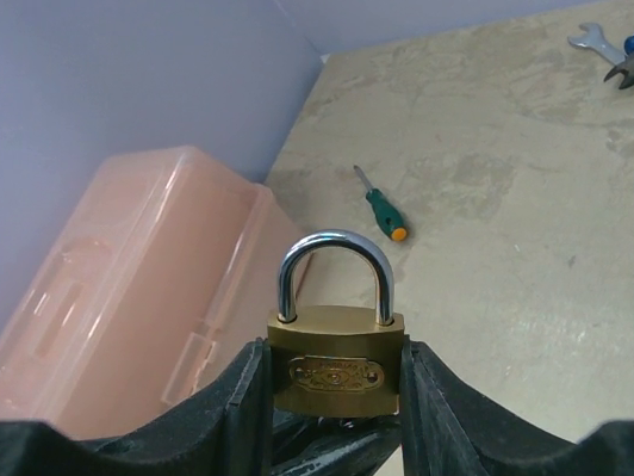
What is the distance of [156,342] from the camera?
48.7 centimetres

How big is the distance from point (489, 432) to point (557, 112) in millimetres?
535

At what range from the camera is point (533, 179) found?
510 millimetres

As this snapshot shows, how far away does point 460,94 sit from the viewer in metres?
0.635

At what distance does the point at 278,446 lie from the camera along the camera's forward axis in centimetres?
15.4

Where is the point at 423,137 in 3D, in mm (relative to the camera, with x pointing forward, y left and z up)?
(637, -133, 124)

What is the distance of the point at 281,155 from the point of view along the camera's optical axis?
80.6cm

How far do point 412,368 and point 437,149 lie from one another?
529 mm

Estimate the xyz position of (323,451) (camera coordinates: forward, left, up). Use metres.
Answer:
(0.152, -0.002, -0.063)

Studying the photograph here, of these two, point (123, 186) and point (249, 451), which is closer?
point (249, 451)

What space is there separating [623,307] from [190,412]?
409 millimetres

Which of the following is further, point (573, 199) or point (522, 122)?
point (522, 122)

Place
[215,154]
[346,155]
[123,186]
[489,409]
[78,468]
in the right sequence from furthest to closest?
[215,154] → [346,155] → [123,186] → [489,409] → [78,468]

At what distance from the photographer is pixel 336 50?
2.852ft

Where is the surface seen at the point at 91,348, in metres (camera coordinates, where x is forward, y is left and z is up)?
(0.451, 0.193, -0.095)

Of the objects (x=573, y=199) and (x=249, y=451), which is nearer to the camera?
(x=249, y=451)

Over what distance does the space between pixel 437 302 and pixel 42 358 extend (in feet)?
1.232

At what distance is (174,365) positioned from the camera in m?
0.497

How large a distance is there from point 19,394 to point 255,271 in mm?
243

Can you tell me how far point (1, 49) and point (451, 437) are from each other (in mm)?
659

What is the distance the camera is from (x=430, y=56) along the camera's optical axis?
71.0 cm

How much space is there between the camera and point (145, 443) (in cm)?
7.5

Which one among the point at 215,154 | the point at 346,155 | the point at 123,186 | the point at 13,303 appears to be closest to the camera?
the point at 123,186
